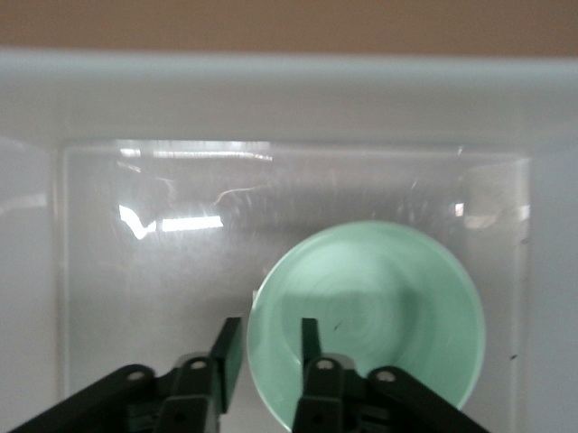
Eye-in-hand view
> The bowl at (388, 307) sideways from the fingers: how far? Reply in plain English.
Just about 7.3 centimetres right.
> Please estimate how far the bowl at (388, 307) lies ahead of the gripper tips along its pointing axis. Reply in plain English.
The bowl at (388, 307): 6.3 centimetres.
